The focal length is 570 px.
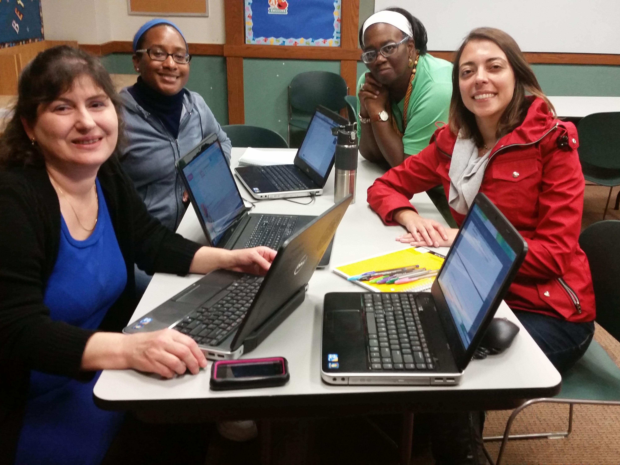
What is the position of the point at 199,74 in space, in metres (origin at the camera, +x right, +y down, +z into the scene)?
(-0.93, -1.33, 4.81)

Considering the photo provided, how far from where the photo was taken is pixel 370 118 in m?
2.35

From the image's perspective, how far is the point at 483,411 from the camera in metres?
1.39

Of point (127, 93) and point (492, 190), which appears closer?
point (492, 190)

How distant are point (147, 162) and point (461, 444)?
1.35 meters

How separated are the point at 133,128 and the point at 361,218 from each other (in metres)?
0.84

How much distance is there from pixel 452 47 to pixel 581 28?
3.47 feet

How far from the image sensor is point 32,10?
378 cm

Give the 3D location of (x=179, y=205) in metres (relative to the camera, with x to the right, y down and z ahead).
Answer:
(-0.47, -0.10, 2.06)

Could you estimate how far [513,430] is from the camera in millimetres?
1988

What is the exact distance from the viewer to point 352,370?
100 cm

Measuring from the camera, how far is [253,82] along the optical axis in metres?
4.79

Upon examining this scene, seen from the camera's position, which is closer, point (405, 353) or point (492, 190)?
point (405, 353)

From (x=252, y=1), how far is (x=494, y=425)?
12.3ft

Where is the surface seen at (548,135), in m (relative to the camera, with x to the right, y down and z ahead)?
(0.64, -0.26, 1.50)

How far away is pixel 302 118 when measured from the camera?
4691 millimetres

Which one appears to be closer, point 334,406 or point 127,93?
point 334,406

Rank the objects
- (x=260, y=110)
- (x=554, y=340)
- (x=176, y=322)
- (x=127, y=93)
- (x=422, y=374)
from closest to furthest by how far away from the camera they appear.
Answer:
1. (x=422, y=374)
2. (x=176, y=322)
3. (x=554, y=340)
4. (x=127, y=93)
5. (x=260, y=110)

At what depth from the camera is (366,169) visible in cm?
247

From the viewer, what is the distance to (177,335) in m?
1.04

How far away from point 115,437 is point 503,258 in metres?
0.93

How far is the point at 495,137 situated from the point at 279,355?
102 cm

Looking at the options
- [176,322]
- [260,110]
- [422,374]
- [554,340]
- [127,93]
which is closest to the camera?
[422,374]
